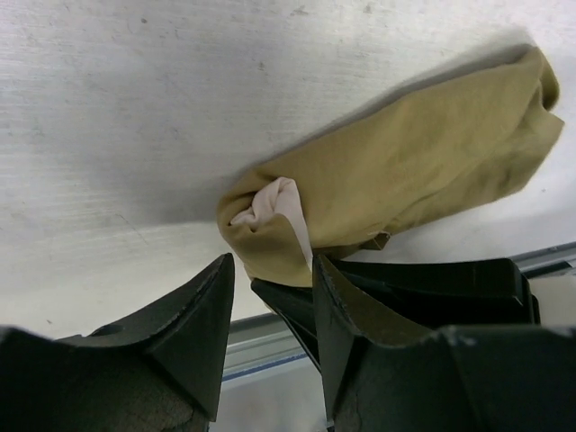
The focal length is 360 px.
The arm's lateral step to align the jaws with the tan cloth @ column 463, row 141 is 3.4 in to the right.
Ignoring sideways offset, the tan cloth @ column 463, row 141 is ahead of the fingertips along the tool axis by 2.0 in.
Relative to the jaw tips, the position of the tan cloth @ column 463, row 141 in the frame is higher.
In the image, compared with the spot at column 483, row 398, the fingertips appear higher.
